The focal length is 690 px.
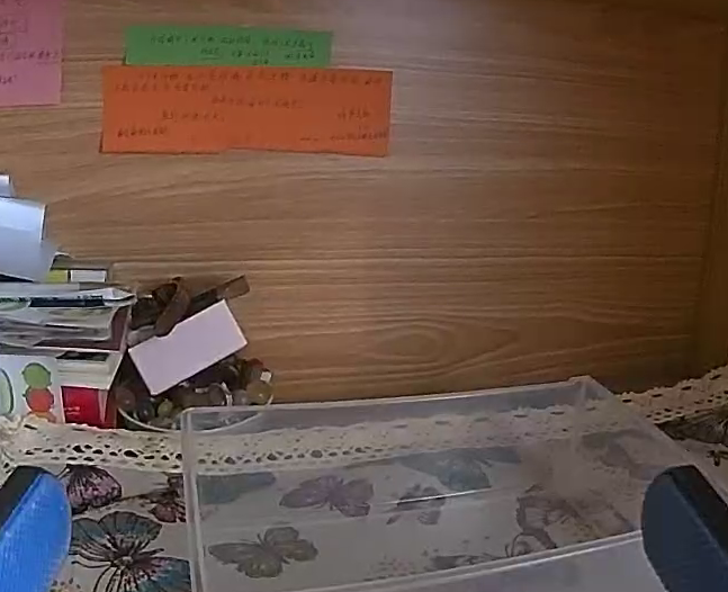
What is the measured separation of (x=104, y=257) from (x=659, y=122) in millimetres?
462

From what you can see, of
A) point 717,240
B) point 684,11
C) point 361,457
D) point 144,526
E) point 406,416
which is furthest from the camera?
point 717,240

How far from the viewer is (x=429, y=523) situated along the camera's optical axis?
39.2 cm

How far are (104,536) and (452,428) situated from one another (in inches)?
8.66

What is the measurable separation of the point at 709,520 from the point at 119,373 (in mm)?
393

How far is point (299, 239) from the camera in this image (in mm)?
500

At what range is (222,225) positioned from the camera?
1.584 feet

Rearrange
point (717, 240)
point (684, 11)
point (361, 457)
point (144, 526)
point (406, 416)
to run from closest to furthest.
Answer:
1. point (144, 526)
2. point (406, 416)
3. point (361, 457)
4. point (684, 11)
5. point (717, 240)

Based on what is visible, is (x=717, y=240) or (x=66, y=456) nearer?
(x=66, y=456)

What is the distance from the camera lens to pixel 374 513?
39.9 centimetres

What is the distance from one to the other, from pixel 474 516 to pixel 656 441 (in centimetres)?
11.9

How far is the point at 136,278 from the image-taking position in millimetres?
477

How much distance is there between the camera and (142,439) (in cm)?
39.8

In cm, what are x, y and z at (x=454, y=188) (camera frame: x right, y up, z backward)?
(6.8, 8.1, -51.7)

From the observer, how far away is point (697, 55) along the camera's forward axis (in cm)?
53.2

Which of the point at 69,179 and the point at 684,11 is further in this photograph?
the point at 684,11

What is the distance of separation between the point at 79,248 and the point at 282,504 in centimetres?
22.8

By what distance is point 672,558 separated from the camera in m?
0.09

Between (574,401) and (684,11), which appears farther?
(684,11)

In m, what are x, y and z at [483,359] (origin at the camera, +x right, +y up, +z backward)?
(0.099, -0.053, -0.566)

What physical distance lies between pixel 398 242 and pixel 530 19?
0.661ft

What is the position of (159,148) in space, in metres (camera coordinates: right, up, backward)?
(-0.141, 0.102, -0.455)

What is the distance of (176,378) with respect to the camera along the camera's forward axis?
425 mm
